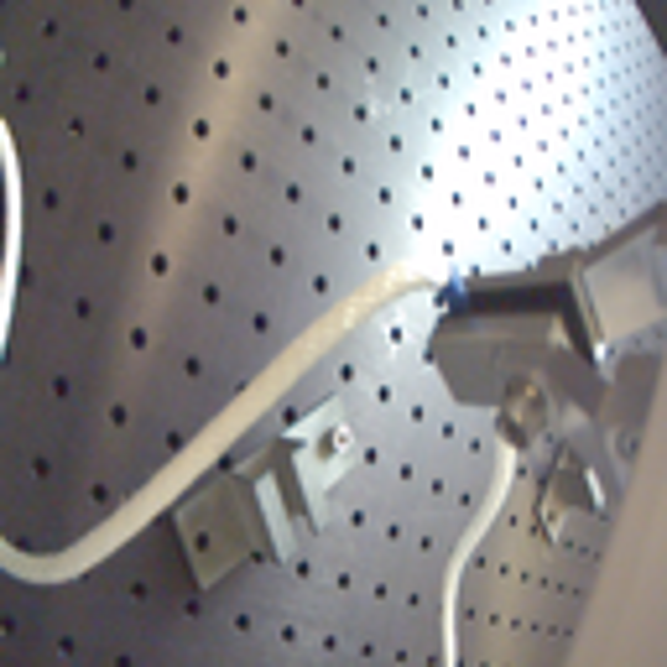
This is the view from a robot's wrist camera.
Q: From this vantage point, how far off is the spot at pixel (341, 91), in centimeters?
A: approx. 26.2 centimeters
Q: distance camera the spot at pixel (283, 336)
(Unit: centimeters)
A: approx. 24.1 centimeters
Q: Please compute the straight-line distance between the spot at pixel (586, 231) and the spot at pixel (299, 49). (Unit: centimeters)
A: approx. 25.4 centimeters
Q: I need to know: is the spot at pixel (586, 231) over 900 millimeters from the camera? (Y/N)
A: N
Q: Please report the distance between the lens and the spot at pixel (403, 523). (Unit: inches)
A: approx. 10.9 inches
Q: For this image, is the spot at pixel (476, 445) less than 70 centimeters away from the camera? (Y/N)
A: Y
